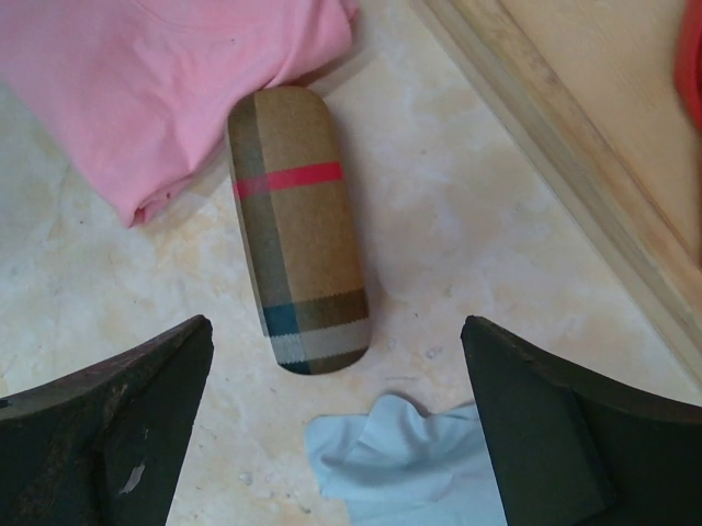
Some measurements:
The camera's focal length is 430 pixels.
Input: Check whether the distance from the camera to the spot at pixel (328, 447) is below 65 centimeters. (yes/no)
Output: Yes.
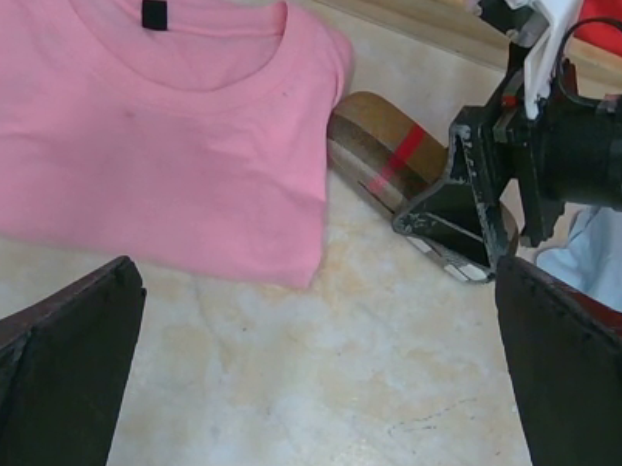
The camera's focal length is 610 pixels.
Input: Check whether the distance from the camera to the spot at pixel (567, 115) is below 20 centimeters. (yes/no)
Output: No.
